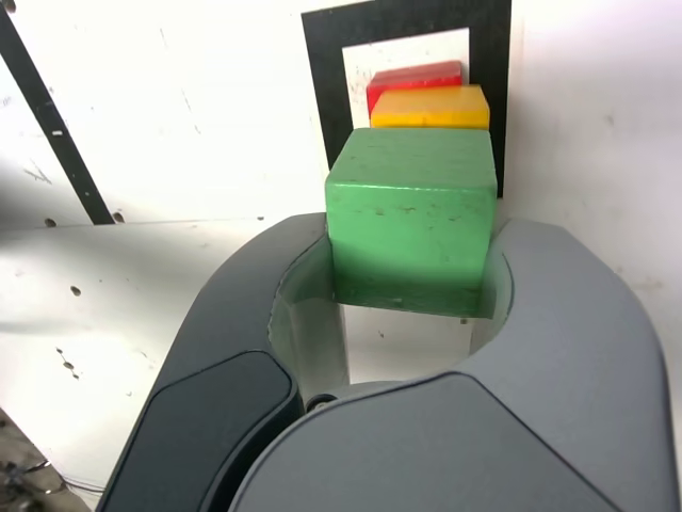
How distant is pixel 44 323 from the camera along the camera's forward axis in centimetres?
39.3

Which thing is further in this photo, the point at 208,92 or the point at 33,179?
the point at 33,179

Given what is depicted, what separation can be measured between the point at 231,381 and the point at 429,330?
244mm

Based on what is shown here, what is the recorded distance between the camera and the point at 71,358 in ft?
1.37

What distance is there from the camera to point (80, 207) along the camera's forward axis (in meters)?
0.30

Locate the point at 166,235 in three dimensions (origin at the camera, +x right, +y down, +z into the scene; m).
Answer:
(-0.124, -0.016, 0.300)

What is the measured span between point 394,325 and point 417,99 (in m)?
0.18

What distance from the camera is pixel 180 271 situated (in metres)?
0.32

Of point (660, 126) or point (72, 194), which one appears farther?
point (72, 194)

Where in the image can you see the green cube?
(412, 219)

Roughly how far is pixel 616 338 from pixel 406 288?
0.161 ft

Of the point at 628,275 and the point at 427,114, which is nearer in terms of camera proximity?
the point at 427,114

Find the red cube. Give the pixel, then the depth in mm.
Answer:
(415, 78), 182 mm

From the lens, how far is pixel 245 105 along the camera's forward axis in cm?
23.6

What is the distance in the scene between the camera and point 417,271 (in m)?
0.10

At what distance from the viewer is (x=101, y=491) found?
1.902ft

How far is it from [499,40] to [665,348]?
222mm

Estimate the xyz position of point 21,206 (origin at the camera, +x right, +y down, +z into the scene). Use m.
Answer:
(-0.242, -0.038, 0.315)

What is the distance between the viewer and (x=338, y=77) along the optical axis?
217 mm

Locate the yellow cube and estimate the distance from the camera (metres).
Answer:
[432, 107], 0.149 metres
